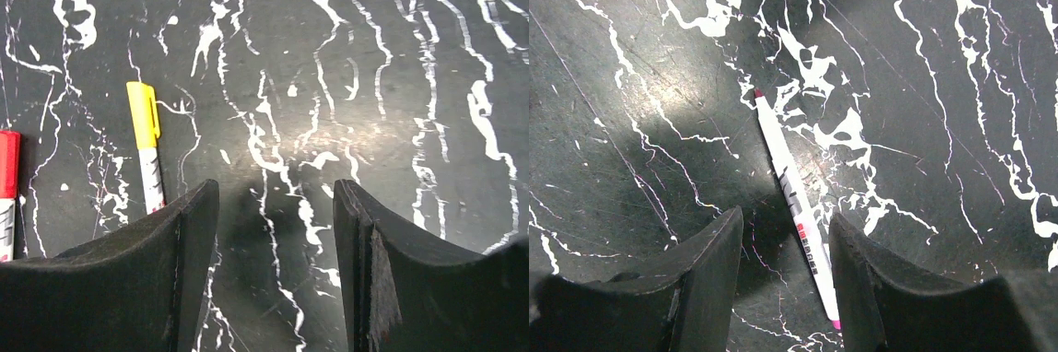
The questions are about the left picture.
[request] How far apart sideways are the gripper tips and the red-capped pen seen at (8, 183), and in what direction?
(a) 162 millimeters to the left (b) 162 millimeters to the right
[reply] a
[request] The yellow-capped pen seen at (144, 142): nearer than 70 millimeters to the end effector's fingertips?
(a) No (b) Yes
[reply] a
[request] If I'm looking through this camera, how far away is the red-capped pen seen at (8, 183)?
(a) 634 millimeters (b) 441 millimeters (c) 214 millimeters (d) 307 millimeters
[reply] c
